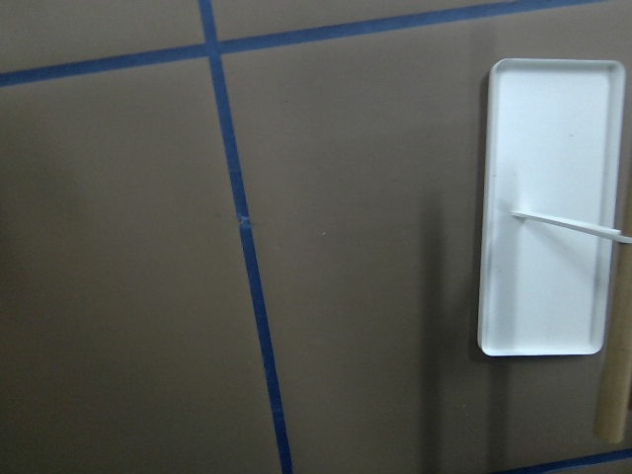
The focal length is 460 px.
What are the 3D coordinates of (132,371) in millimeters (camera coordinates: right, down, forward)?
(-154, 111, 384)

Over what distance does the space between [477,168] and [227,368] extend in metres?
0.265

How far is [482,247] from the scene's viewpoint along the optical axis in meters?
0.382

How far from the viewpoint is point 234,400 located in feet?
1.284

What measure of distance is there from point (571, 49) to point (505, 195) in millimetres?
125

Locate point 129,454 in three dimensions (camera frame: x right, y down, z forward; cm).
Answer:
(-16.0, 18.5, 39.4)

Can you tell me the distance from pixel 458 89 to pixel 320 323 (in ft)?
0.722

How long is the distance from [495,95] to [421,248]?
0.135 metres

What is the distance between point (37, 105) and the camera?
0.352 meters

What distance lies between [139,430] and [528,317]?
0.345 meters

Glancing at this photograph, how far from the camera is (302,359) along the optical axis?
390 mm

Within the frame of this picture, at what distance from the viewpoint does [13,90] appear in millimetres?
349

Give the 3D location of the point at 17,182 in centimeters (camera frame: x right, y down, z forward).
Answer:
(-23.5, -4.5, 35.9)

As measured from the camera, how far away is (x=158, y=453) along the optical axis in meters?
0.395

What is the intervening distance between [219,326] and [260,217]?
0.318ft

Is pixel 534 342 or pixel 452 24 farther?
pixel 534 342

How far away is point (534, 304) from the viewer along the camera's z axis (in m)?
0.391

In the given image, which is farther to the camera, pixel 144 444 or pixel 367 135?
pixel 144 444

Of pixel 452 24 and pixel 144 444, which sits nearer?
pixel 452 24

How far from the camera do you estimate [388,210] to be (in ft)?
1.231

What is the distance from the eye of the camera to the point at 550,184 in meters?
0.377
